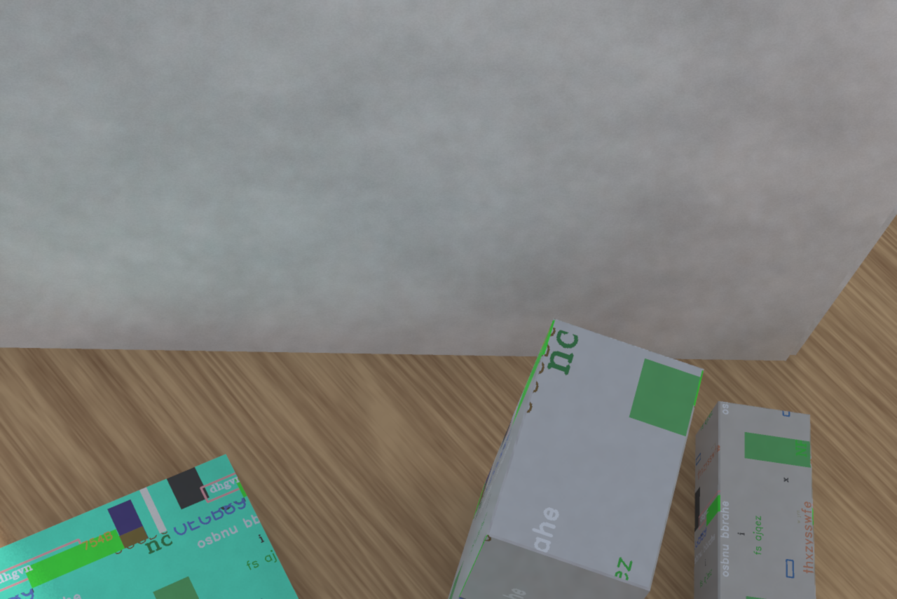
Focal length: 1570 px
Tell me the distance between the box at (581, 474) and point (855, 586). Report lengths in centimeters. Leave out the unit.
25.1
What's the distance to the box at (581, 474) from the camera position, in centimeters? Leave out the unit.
59.4
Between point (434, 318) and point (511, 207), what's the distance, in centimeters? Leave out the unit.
10.4
